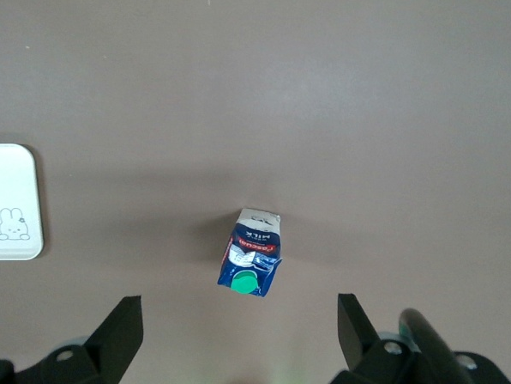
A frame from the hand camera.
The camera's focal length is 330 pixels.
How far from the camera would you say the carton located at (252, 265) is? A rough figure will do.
43 centimetres
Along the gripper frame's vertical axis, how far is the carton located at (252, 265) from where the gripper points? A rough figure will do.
down 8 centimetres
